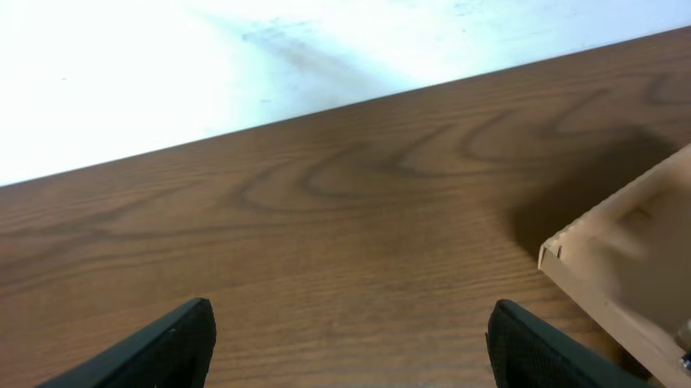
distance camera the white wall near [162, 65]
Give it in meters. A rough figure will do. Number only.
0.36
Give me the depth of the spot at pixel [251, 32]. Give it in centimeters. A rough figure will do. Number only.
35
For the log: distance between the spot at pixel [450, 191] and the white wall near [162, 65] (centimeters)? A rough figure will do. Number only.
34
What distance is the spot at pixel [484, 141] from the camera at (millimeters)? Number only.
434
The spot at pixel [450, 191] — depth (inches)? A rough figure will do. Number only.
16
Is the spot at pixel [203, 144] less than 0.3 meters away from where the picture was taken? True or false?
False
